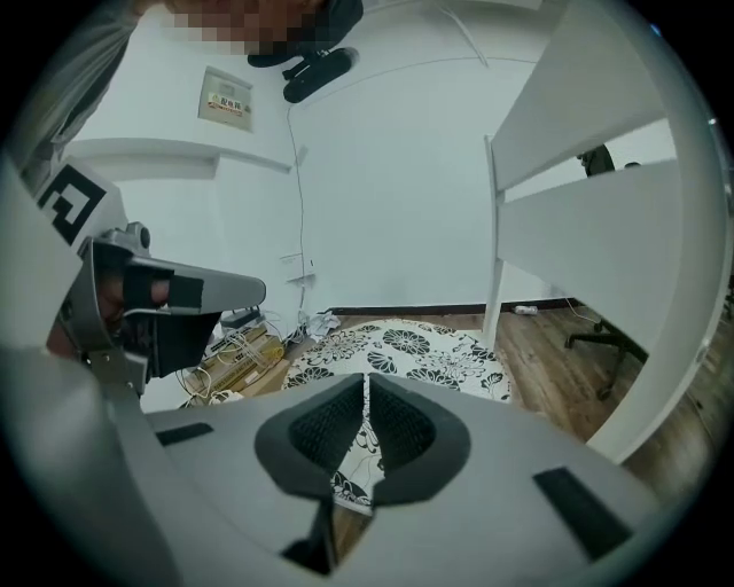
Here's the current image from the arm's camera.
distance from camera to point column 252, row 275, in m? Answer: 1.005
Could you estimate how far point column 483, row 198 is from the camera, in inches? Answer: 36.6
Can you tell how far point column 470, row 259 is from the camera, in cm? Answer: 109.0
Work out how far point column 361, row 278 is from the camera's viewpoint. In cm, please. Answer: 142.7
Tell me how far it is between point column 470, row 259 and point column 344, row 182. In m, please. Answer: 1.092
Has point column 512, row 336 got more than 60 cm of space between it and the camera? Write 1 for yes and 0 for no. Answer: 1
